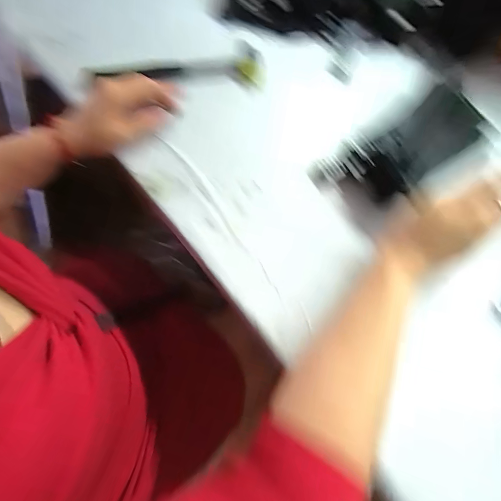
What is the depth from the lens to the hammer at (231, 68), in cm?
42.8
